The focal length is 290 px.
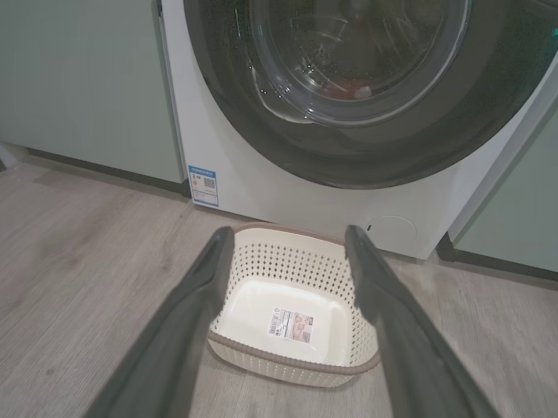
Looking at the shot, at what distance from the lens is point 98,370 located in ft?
1.599

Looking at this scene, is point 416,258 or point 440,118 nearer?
point 440,118

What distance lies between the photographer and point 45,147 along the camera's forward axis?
0.772 meters

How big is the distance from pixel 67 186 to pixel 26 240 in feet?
0.686

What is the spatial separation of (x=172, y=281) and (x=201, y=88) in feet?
1.306

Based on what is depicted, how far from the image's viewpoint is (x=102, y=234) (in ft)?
2.353

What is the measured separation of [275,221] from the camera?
71.8 centimetres

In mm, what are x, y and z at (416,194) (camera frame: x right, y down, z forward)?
(272, -29, 542)

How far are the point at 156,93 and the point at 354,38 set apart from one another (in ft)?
1.266

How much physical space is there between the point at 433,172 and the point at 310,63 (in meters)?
0.268

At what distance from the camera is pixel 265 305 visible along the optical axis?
578 millimetres

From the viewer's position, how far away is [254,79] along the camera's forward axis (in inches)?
18.82

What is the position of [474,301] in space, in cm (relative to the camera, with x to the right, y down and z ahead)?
(44.7, 21.4, 61.5)

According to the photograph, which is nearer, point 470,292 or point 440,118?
point 440,118

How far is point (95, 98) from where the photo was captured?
61.2 cm

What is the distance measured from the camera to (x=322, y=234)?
52.3 centimetres

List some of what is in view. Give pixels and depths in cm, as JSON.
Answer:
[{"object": "blue sticker", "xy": [203, 186], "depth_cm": 70.1}, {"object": "washing machine", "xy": [254, 192], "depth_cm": 66.4}]

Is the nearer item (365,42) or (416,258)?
(365,42)
